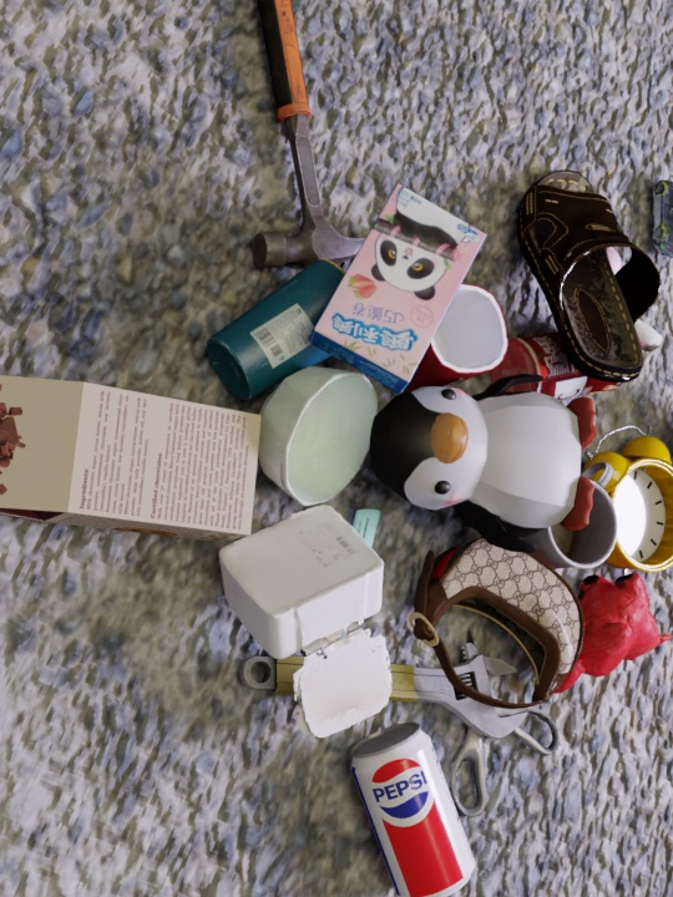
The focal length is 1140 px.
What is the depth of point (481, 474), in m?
0.92
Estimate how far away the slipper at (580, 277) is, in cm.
109.6
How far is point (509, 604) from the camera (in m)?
0.98
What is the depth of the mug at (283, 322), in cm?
94.9
